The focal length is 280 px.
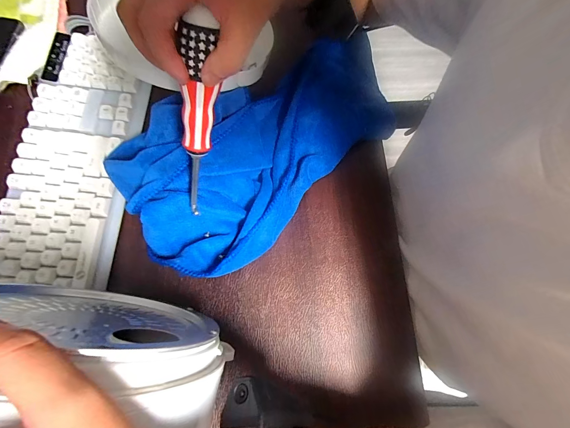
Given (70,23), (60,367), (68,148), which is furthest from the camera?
(70,23)

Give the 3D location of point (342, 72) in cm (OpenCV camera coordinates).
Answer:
(7.7, -18.7, 37.6)

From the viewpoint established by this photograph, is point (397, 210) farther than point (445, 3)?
Yes

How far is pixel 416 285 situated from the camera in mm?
310

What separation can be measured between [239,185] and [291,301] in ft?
0.475

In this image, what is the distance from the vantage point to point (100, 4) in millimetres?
334

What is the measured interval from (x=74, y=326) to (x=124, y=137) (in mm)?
236

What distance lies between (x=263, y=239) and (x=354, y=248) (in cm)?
10.7

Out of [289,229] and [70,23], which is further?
[70,23]

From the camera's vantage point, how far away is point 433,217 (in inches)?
10.28

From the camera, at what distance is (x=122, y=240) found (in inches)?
12.78

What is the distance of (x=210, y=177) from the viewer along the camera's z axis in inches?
12.44

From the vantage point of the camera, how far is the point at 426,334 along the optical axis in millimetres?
297

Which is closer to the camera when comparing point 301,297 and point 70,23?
point 301,297

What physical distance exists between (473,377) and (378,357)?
0.094 m

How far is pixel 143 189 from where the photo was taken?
29.1cm

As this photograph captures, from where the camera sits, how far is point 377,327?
0.314 metres

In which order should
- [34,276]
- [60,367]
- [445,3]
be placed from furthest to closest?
[34,276]
[445,3]
[60,367]

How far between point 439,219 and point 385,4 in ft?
0.823

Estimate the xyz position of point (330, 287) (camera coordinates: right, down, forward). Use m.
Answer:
(0.051, 0.083, 0.321)

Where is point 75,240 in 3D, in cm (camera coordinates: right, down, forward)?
(-22.7, 2.8, 30.9)

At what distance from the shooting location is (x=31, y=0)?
40.4 cm

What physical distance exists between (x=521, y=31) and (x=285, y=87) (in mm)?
254
